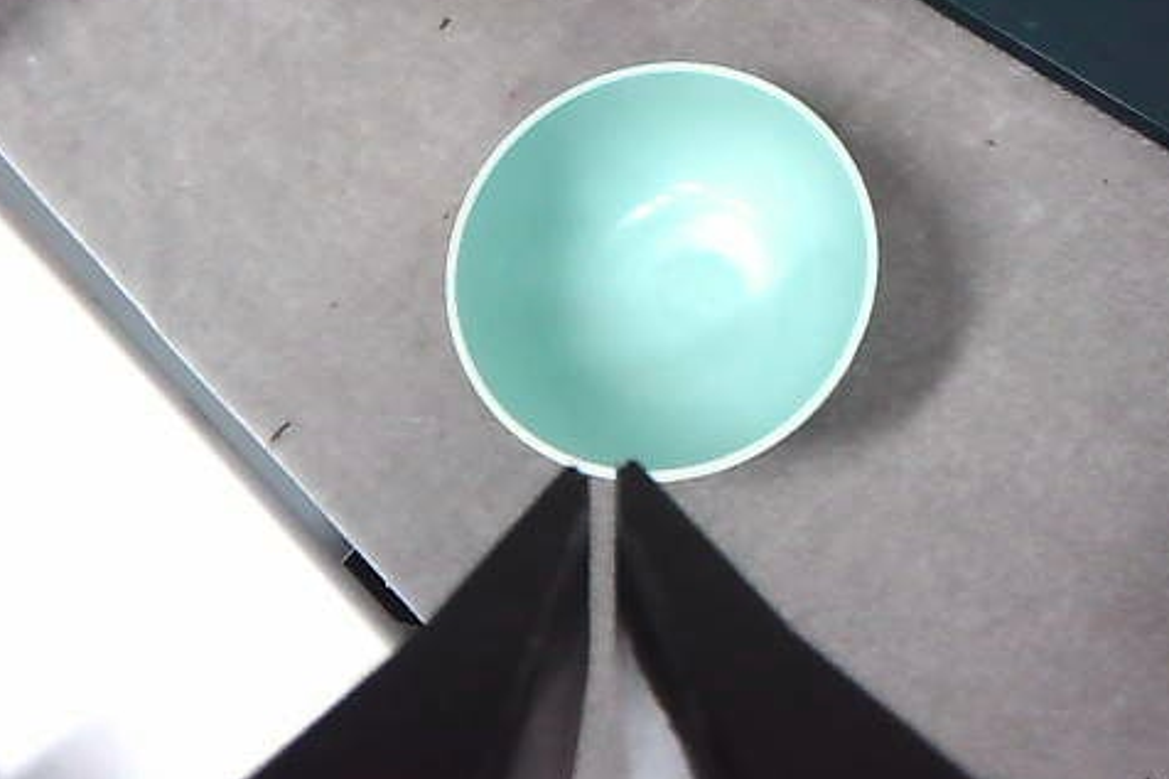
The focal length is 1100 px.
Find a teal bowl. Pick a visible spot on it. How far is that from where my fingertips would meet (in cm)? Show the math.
Where the fingertips would meet: at (605, 500), depth ≈ 12.3 cm
Teal bowl: at (664, 266), depth ≈ 36.1 cm
Forward = object depth - fingertip depth = 36.1 - 12.3 = 23.8 cm
Right of the fingertips ≈ 2.1 cm
Down from the fingertips ≈ -1.9 cm
Distance = sqrt(forward^2 + right^2 + down^2) = sqrt(23.8^2 + 2.1^2 + (-1.9)^2) = 24.0 cm
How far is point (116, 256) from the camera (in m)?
0.419
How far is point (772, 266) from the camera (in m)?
0.349
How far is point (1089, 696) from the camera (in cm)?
29.0
